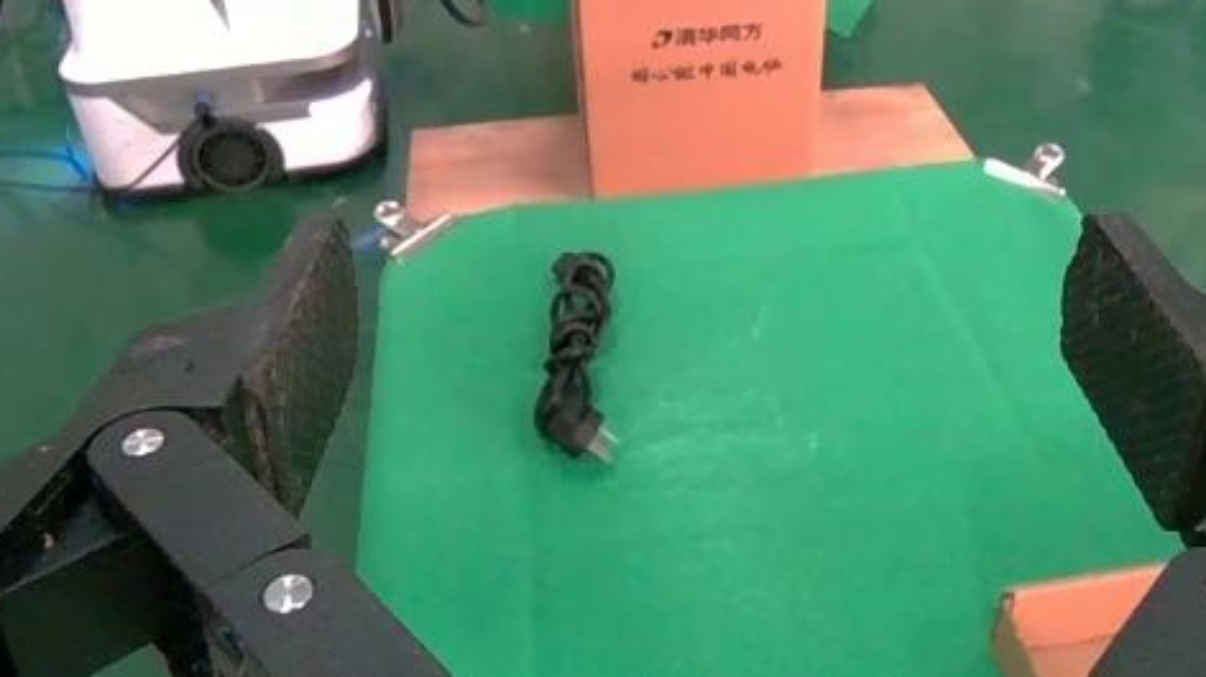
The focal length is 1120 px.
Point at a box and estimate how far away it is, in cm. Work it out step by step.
Location: (696, 6)
Edges: (577, 35), (824, 21)
Size in the image = √((824 - 577)² + (35 - 21)²) = 247 px
Real size ≈ 27.9 cm
Distance from the camera = focal length · real size / size in the image = 1120 · 27.9 / 247 = 126.5 cm
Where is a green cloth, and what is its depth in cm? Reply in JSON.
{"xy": [867, 471], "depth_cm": 72.9}
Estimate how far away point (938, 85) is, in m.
1.814
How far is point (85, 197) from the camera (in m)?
1.580
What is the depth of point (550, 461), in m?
0.746
